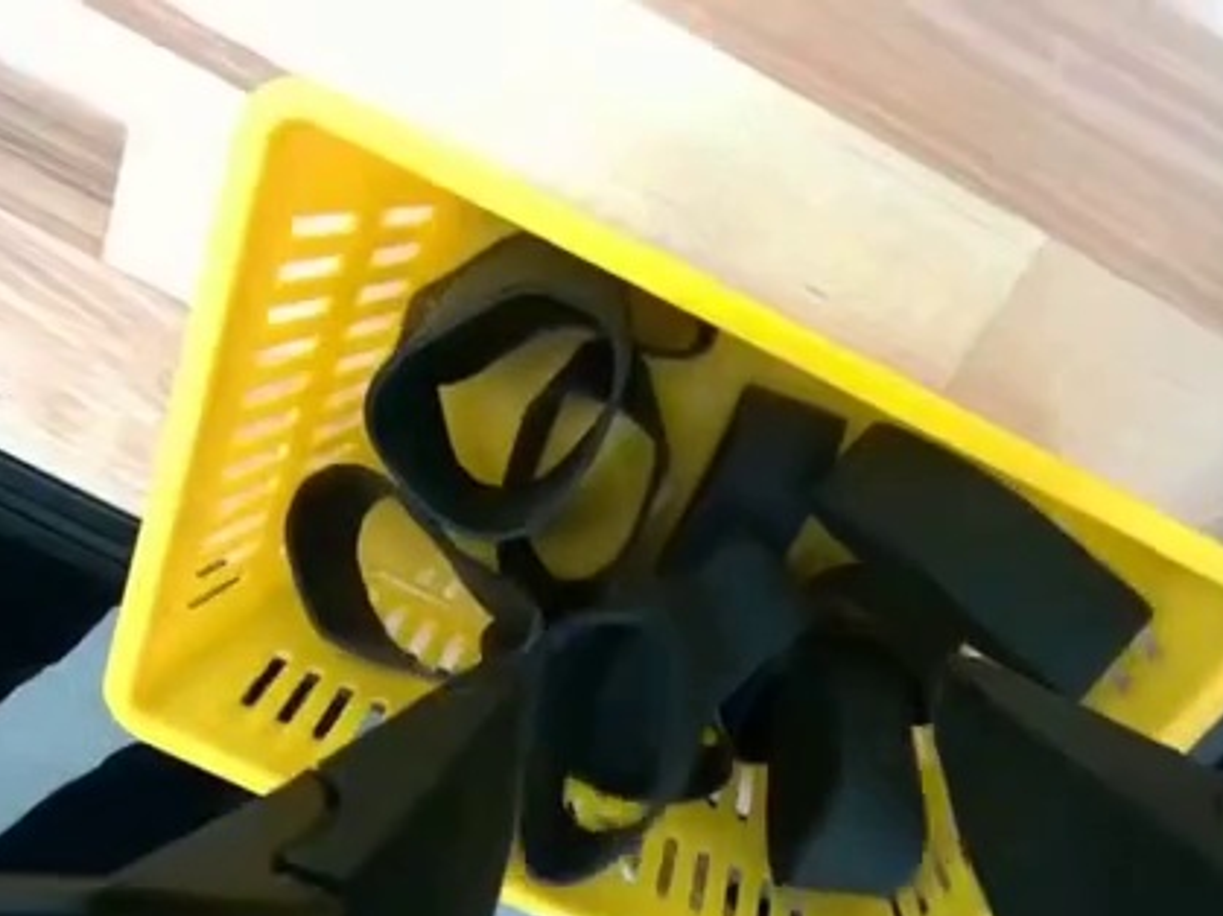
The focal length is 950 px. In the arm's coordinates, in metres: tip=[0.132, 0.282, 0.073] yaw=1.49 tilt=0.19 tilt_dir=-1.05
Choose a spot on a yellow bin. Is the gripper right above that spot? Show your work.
Yellow bin: pixel (293, 237)
Where the gripper would land: (760, 467)
Error right in the picture ≈ -0.068 m
Error up in the picture ≈ 0.042 m
Picture right, in the arm's axes = (cos(yaw), sin(yaw)) = (cos(1.49), sin(1.49)) = (0.081, 0.997)
Picture up, in the arm's axes = (-sin(yaw), cos(yaw)) = (-0.997, 0.081)
Move = error right × picture right + error up × picture up = -0.068 × (0.081, 0.997) + 0.042 × (-0.997, 0.081) = (-0.047, -0.064) m
Goal = tip + move = (0.132, 0.282) + (-0.047, -0.064) = (0.085, 0.218) m
Length of the move = √((-0.047)² + (-0.064)²) = 0.079 m
Lined up (within 0.02 m)? 0.079 ≥ 0.02, so no
